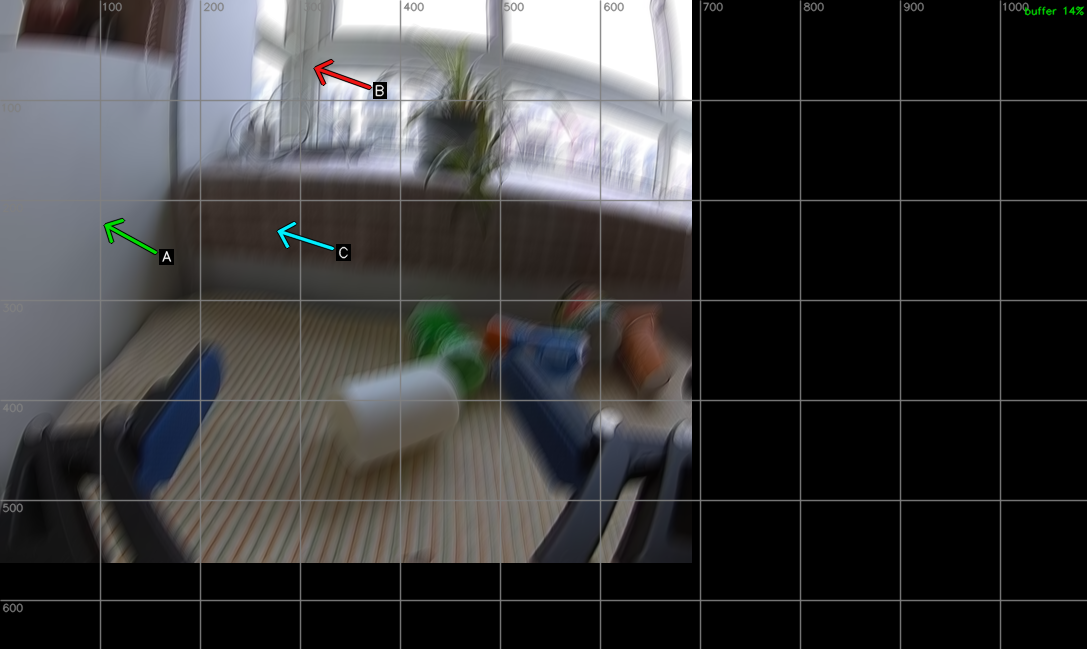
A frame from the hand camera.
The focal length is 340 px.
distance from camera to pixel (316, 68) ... 102 centimeters
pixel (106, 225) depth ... 36 centimeters
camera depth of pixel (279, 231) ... 50 centimeters
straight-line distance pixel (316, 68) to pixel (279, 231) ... 86 centimeters
